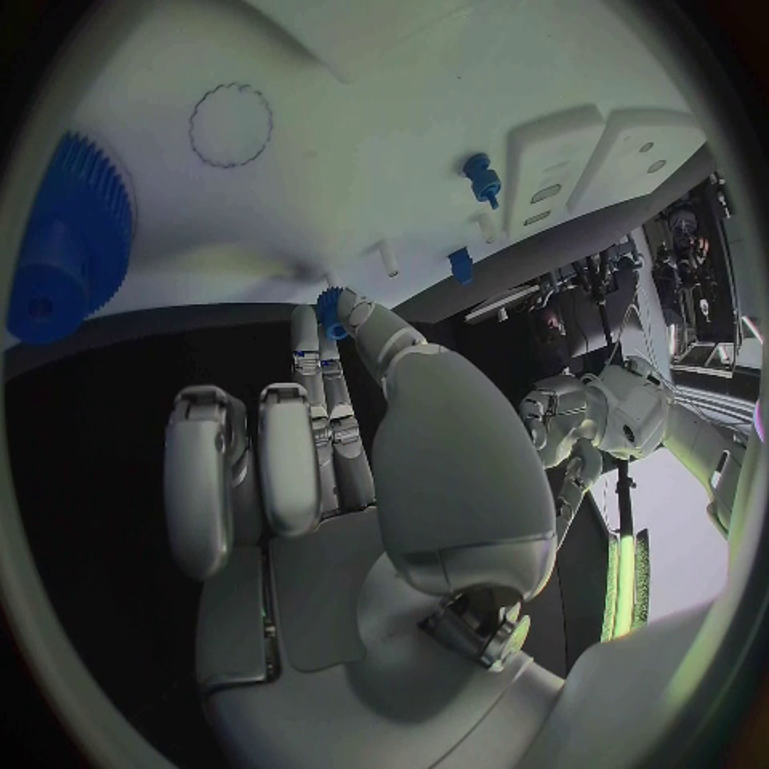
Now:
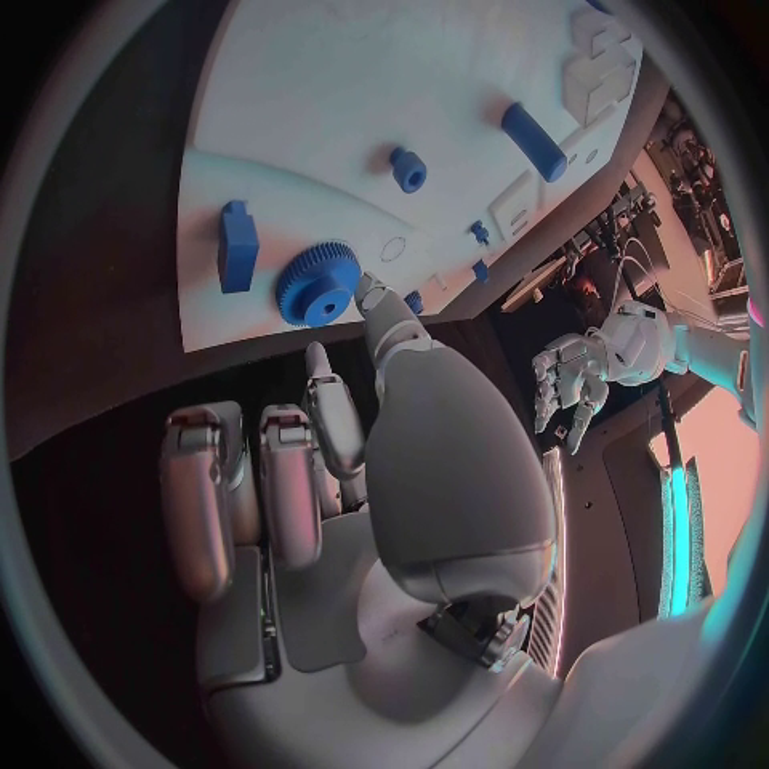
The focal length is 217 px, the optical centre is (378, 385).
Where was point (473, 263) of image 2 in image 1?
[452, 250]
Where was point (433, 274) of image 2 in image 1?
[377, 243]
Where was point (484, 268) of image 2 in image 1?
[468, 263]
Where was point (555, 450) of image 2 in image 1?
hidden
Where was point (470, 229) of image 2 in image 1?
[465, 169]
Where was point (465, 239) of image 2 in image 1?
[451, 188]
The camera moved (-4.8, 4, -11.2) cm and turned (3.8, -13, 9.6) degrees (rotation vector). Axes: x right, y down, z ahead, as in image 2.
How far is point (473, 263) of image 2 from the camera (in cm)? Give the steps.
Same point in image 1: (452, 250)
Lens distortion: too large to triangulate
Depth by eye ≈ 27.3 cm
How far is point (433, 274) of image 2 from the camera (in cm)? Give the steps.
Same point in image 1: (377, 243)
Lens distortion: too large to triangulate
Depth by eye ≈ 24.1 cm
